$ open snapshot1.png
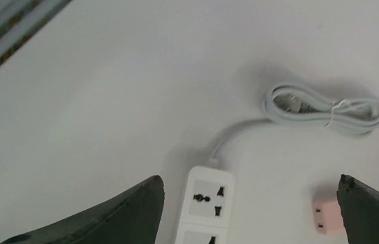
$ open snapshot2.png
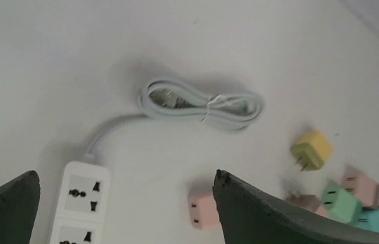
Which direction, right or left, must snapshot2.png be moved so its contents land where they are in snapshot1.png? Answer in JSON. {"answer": "right"}
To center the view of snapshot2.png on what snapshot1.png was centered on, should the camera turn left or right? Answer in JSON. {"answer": "left"}
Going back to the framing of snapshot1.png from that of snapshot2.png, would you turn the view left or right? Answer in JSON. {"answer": "left"}
